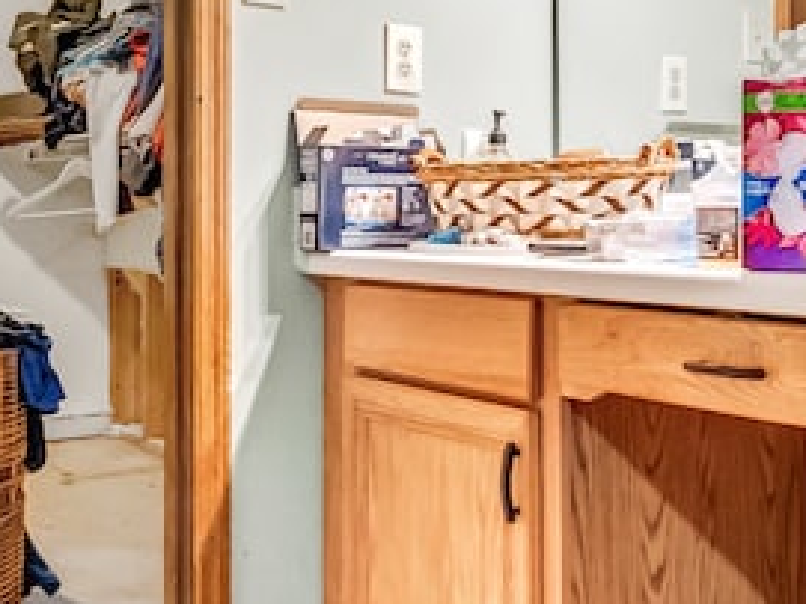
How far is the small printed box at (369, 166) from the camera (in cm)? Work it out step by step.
Opposite edges: (362, 100), (362, 247)
Actual size ≈ 23.9 cm
Apparent size = 247 − 100 = 147 px
Focal length ≈ 1090 px
Depth = focal length × actual size / apparent size = 1090 × 23.9 / 147 = 177.2 cm
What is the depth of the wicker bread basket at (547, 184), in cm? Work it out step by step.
Opposite edges: (419, 178), (677, 165)
Actual size ≈ 39.2 cm
Apparent size = √((677 − 419)² + (178 − 165)²) = 258 px
Depth = focal length × actual size / apparent size = 1090 × 39.2 / 258 = 165.6 cm
